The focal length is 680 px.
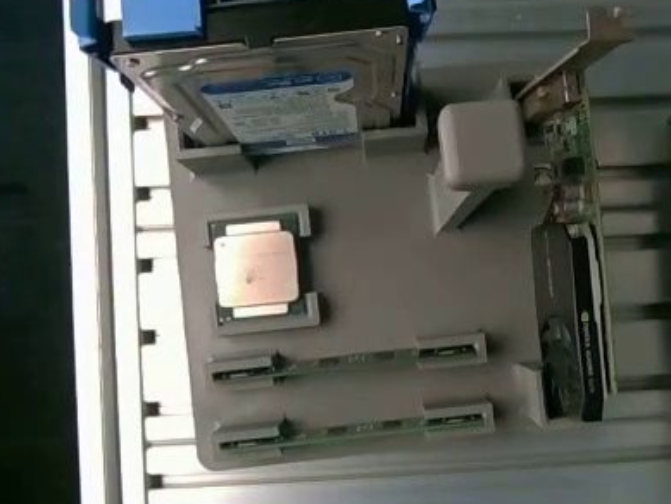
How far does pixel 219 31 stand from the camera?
0.235 meters

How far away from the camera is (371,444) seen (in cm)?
36.5

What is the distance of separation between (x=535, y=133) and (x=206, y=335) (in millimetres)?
208

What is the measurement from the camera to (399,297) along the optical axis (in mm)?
369

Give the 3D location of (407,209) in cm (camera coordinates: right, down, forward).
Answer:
(4.0, -2.3, 37.4)

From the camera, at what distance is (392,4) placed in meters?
0.231

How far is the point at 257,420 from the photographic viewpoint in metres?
0.370

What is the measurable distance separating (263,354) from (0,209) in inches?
42.65

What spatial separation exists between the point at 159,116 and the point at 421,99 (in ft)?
0.499

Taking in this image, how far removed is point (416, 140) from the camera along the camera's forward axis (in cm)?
35.1

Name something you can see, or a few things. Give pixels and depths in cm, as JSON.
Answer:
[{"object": "square silver processor chip", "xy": [259, 268], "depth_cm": 36.2}, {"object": "upright expansion card", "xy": [573, 315], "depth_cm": 29.3}, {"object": "hard drive", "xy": [276, 88], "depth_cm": 27.5}, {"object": "grey holder", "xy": [363, 304], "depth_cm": 37.0}]

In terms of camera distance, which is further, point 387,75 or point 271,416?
point 271,416

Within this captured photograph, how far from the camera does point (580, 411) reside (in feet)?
0.970

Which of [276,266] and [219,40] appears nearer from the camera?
[219,40]

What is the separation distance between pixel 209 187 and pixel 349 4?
0.570 feet

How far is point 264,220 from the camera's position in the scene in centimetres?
36.8

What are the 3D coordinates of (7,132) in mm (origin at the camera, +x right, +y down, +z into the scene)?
(-594, -217, 1298)

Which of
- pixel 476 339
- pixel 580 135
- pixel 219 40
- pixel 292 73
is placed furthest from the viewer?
pixel 476 339
